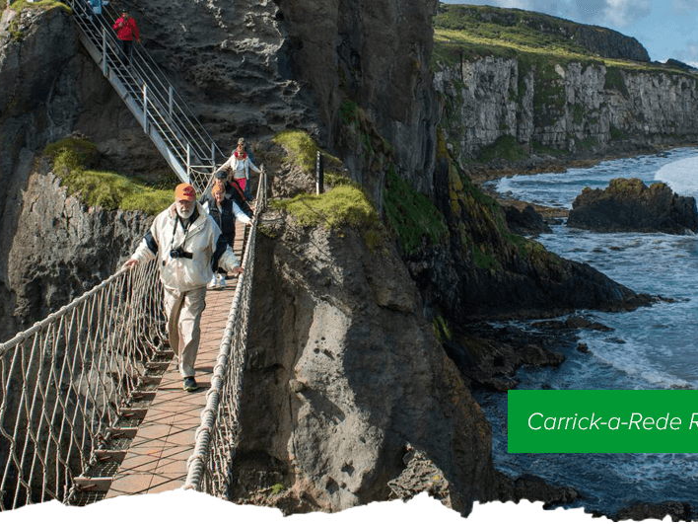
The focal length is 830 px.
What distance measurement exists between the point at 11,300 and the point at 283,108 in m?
5.93

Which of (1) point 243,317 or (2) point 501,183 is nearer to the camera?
(1) point 243,317

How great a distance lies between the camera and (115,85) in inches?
577

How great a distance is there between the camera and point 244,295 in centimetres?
985

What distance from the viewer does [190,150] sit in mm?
14378

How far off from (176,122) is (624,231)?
3345cm

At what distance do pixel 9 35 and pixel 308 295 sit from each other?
22.6 ft

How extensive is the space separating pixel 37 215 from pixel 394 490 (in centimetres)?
714

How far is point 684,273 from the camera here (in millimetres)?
33417

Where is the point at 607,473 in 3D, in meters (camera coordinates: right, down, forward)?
(5.13, 4.18, 16.30)

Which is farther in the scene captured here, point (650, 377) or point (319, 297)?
point (650, 377)

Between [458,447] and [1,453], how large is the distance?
7.18m

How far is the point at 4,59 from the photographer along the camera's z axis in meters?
13.7

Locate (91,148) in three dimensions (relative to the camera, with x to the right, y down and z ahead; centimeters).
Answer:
(-440, -194, 1429)

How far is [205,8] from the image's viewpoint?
631 inches

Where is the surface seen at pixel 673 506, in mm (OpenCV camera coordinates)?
(5824, 4382, 14726)

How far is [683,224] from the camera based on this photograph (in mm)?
43010

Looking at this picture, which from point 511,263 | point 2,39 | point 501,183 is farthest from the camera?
point 501,183

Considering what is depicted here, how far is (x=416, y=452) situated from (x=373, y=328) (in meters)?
1.84

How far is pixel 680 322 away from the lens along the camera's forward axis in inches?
1026

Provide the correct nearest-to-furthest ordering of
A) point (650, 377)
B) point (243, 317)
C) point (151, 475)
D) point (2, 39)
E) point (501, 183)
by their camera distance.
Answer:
point (151, 475) → point (243, 317) → point (2, 39) → point (650, 377) → point (501, 183)

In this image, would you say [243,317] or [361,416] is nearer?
[243,317]

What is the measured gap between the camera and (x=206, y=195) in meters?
11.2
